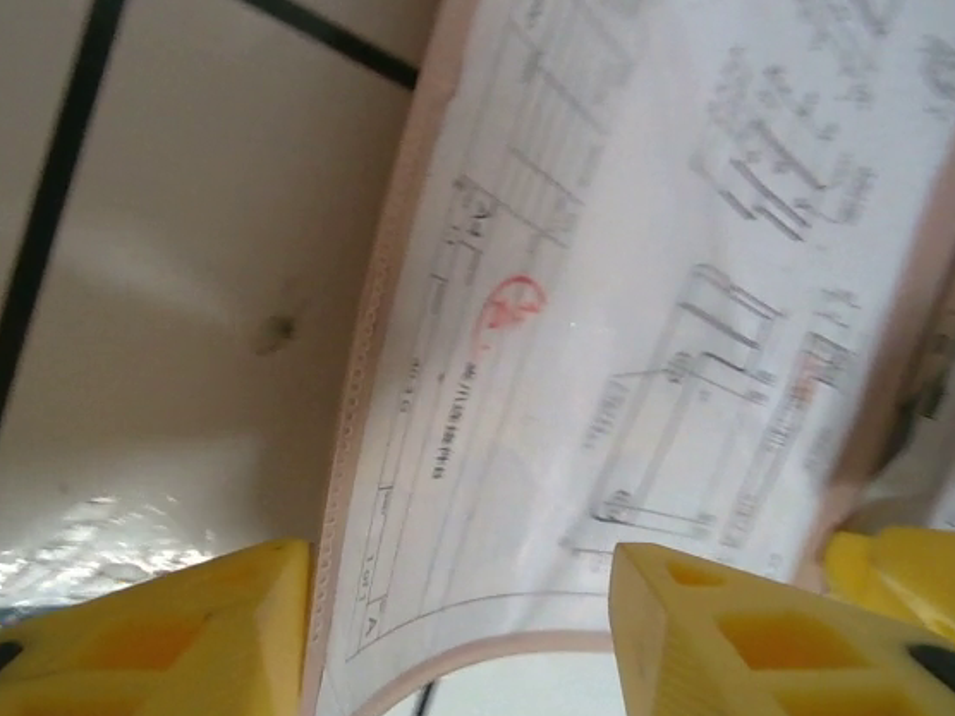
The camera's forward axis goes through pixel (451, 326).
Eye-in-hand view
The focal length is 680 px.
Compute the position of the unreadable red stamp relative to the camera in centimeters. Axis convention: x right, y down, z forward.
(1.4, -0.6, 14.1)
